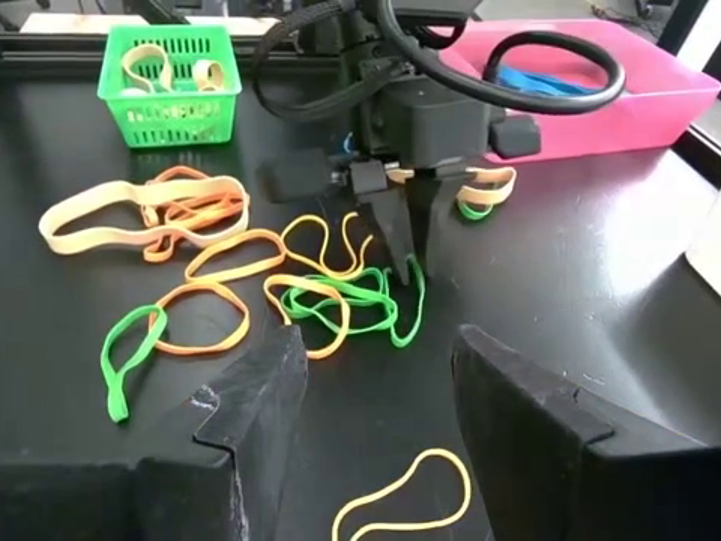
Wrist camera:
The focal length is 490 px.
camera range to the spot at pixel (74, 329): 29 centimetres
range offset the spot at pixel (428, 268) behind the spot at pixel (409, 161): 8 centimetres
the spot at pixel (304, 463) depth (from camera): 25 centimetres
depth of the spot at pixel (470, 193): 41 centimetres
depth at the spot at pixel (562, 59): 61 centimetres
